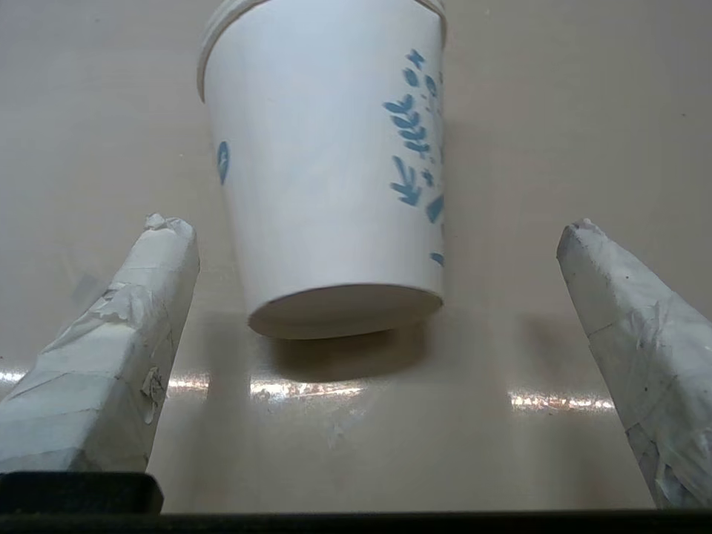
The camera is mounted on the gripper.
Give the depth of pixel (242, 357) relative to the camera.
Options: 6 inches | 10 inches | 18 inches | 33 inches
6 inches
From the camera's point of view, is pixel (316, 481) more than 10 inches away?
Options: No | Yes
No
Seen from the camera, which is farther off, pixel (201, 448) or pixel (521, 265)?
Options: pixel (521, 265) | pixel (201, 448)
pixel (521, 265)
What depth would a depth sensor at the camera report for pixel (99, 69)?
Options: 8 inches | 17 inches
8 inches
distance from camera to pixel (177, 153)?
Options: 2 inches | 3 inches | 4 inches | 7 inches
7 inches
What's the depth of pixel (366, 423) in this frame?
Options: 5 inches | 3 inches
5 inches
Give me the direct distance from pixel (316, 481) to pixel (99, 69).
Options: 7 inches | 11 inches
7 inches
